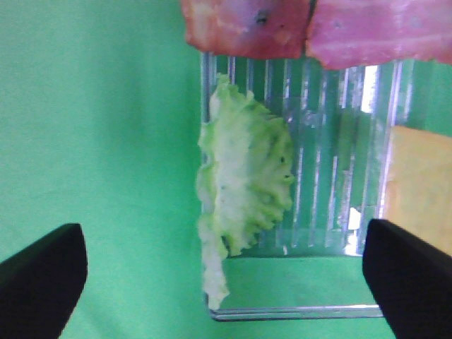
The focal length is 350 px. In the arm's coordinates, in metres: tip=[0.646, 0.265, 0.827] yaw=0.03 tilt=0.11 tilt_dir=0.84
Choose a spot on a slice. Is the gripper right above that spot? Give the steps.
Slice: at (418, 198)
Where the gripper would land: (221, 229)
Gap right in the picture ≈ 0.118 m
Gap up in the picture ≈ -0.013 m (measured parallel to the ground, though from here the point appears above the landing spot)
Picture right, in the arm's axes = (cos(yaw), sin(yaw)) = (cos(0.03), sin(0.03)) = (1.000, 0.030)
Picture up, in the arm's axes = (-sin(yaw), cos(yaw)) = (-0.030, 1.000)
Move = gap right * picture right + gap up * picture up = 0.118 * (1.000, 0.030) + (-0.013) * (-0.030, 1.000) = (0.118, -0.009) m
Target = tip + move = (0.646, 0.265) + (0.118, -0.009) = (0.764, 0.256) m
Length of the move = sqrt(0.118^2 + (-0.009)^2) = 0.118 m
Lined up (within 0.02 m)? 0.118 >= 0.02, so no
